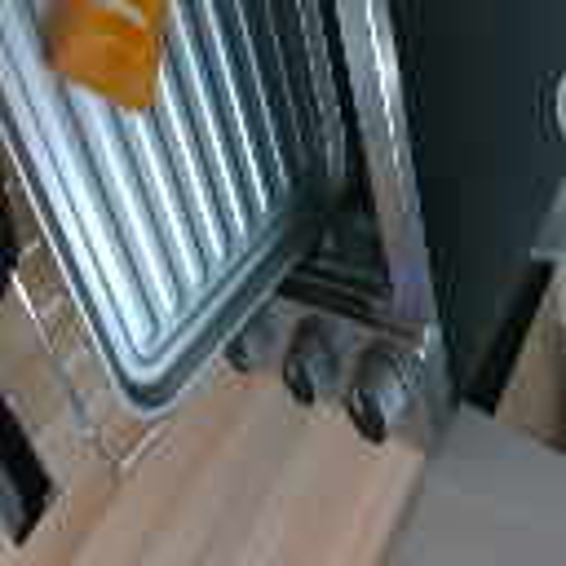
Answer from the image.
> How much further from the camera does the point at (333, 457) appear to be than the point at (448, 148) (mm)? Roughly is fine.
Estimated 305 mm.
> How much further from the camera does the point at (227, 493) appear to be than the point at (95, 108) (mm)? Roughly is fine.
Estimated 215 mm.
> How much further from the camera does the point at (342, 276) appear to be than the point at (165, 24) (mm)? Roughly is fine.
Estimated 48 mm.
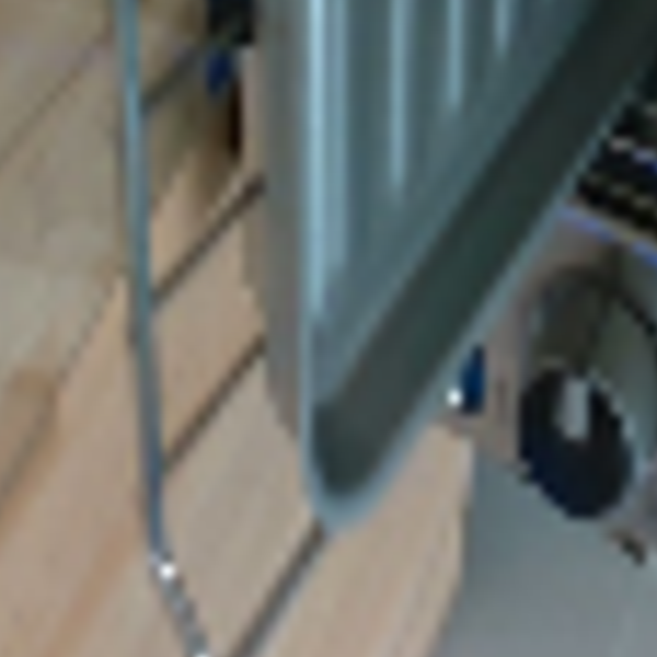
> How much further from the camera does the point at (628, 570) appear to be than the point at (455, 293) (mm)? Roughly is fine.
Estimated 512 mm.
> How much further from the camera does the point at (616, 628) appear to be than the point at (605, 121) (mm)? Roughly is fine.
Estimated 457 mm.
